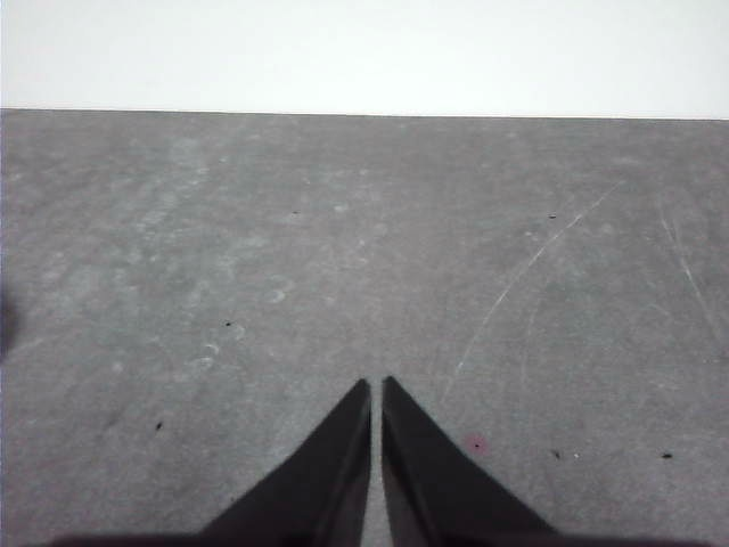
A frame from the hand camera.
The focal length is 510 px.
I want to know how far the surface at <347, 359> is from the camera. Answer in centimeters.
30

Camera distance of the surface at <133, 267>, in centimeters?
38

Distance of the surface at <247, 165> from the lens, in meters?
0.55

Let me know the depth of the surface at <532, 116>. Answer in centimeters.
70

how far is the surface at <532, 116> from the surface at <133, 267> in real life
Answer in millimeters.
546

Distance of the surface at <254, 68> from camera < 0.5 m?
nope

